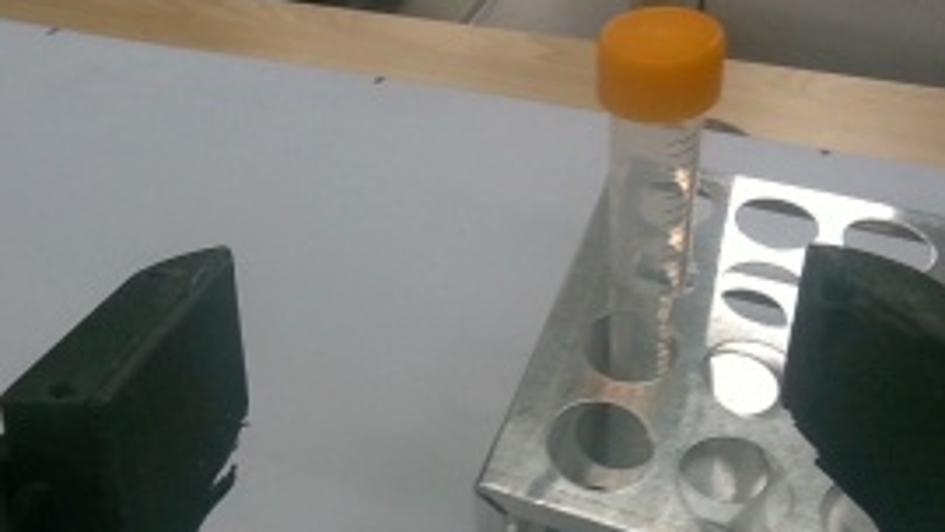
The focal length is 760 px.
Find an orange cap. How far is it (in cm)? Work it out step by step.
Position in the image: (659, 47)
Endpoints: (600, 64), (722, 64)
Span in pixels = 722 - 600 = 122 px
True span ≈ 2.0 cm
Depth = focal length * true span / span in pixels = 760 * 2.0 / 122 = 12.5 cm
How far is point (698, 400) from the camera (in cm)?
14.0
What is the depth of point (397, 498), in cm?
21.0
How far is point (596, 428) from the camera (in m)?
0.14
